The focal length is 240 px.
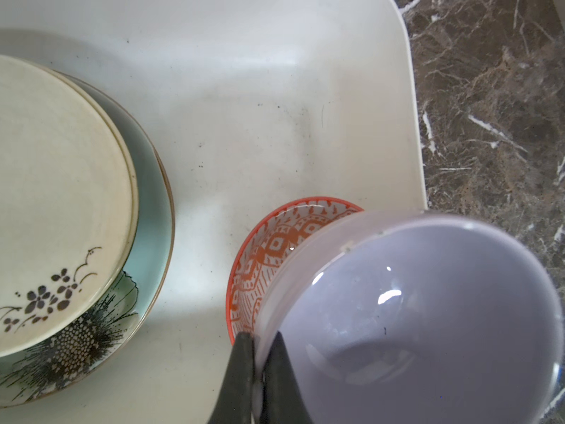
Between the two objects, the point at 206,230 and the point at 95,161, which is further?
the point at 206,230

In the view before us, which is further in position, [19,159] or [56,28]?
[56,28]

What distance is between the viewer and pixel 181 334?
17.6cm

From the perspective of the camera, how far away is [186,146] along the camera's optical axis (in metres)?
0.18

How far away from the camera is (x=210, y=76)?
191mm

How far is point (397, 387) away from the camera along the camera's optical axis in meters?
0.13

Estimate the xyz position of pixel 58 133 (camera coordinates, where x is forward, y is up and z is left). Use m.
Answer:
(0.126, 0.043, 0.132)

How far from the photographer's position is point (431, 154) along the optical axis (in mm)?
256

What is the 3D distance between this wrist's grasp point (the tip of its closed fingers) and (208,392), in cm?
12.9

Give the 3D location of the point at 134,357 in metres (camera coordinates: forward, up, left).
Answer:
(0.167, -0.102, 0.111)

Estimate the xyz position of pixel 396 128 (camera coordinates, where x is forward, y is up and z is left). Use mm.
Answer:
(164, 51, -73)

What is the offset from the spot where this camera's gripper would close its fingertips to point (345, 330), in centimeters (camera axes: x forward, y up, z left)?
(4.7, -1.2, -4.6)

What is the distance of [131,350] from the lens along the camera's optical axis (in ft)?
0.54

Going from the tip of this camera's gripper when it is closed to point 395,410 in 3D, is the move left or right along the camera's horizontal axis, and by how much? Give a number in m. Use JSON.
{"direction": "right", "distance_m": 0.067}

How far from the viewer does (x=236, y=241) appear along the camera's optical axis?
19.1 centimetres

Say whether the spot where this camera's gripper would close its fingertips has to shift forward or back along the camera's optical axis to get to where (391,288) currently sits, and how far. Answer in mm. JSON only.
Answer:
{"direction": "forward", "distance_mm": 43}

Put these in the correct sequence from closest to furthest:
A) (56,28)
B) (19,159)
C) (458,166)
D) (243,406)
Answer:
1. (243,406)
2. (19,159)
3. (56,28)
4. (458,166)

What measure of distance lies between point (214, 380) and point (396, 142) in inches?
8.32

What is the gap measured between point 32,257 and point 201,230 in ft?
0.34

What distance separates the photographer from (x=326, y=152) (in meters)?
0.22

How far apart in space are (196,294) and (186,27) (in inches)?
8.03

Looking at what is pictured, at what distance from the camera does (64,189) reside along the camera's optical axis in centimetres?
13.0

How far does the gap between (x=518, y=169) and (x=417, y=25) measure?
0.597 feet

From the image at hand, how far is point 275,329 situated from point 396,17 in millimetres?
180

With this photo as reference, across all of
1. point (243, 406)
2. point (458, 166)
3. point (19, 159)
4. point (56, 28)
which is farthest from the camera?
point (458, 166)

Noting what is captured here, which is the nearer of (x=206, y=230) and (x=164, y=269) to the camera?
(x=164, y=269)

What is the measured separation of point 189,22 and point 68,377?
256 millimetres
